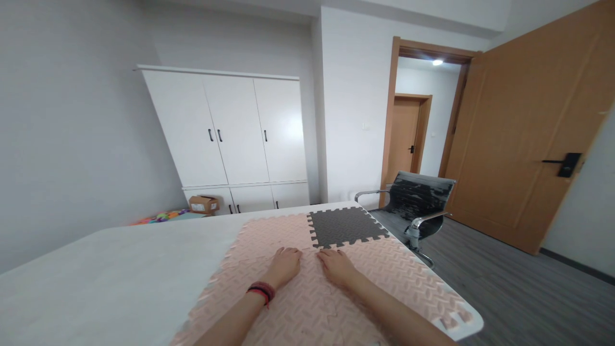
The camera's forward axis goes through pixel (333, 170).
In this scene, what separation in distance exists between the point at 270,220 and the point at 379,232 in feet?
1.71

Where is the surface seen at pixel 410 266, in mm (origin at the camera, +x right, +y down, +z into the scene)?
(227, 376, 441)

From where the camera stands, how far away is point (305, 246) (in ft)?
1.76

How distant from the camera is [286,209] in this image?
2.970 feet

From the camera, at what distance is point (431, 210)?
3.712ft

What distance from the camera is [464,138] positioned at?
66.60 inches

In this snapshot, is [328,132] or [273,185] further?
[273,185]

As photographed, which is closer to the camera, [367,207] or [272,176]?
[272,176]

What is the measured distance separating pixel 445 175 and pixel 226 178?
2.63 m

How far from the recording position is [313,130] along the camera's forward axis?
1.98 m

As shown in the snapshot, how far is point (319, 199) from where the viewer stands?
7.406 ft

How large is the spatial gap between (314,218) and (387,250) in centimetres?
36.6

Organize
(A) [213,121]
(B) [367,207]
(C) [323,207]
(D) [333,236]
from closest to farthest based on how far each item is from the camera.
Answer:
(D) [333,236] < (C) [323,207] < (A) [213,121] < (B) [367,207]

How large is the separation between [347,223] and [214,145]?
1.42 m

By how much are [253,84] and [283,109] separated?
30.7cm

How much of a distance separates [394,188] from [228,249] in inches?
51.30

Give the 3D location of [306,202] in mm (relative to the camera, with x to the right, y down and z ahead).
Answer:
(-312, 482, 1729)

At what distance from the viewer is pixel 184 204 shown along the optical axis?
151.3 cm

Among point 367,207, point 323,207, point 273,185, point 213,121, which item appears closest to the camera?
point 323,207

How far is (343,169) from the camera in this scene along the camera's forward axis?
1.48 metres

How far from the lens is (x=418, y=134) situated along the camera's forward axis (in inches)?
132.61

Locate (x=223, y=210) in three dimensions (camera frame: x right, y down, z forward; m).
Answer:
(-1.195, 0.567, 1.622)

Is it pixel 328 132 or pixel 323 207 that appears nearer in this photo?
pixel 323 207
